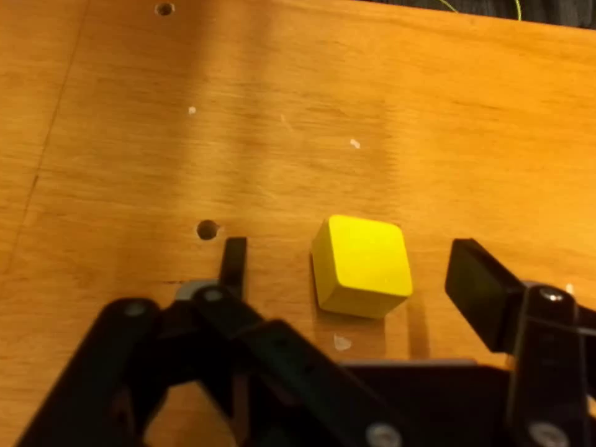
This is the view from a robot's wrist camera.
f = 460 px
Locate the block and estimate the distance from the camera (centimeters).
(372, 256), 19.8 centimetres

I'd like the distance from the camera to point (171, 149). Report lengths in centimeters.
23.2

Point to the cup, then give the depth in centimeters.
Cup not found.

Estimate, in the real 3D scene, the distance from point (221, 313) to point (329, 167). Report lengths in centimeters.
14.5

